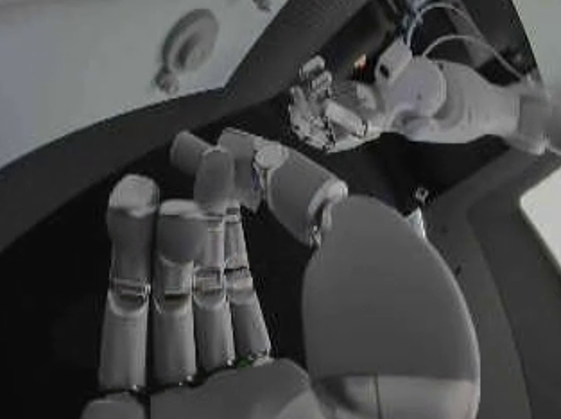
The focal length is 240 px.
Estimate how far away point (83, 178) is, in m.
0.228
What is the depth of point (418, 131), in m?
0.333
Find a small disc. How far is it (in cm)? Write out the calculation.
Location: (185, 43)
Opposite edges: (166, 68), (216, 18)
Span in pixels = sqrt((216 - 166)^2 + (68 - 18)^2) = 71 px
Physical span: about 6.0 cm
Distance from the camera = focal length * physical span / span in pixels = 240 * 6.0 / 71 = 20.3 cm
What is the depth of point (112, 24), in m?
0.120
